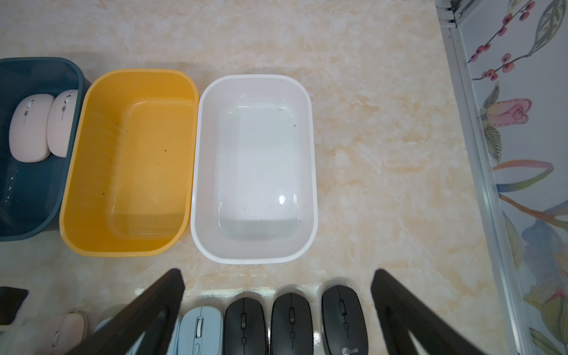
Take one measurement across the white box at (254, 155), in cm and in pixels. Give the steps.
Actual span ≈ 24.7 cm
Opposite edges: (254, 74), (254, 264)
Span in pixels = 264 − 74 = 190 px
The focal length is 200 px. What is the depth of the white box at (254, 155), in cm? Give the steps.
Distance from the camera = focal length × actual span ÷ span in pixels = 200 × 24.7 ÷ 190 = 26.0 cm
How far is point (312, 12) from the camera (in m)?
0.404
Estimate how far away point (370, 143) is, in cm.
34.9
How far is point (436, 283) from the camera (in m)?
0.304
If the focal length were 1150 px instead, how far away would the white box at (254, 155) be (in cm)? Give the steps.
Distance from the camera = focal length × actual span ÷ span in pixels = 1150 × 24.7 ÷ 190 = 149.5 cm
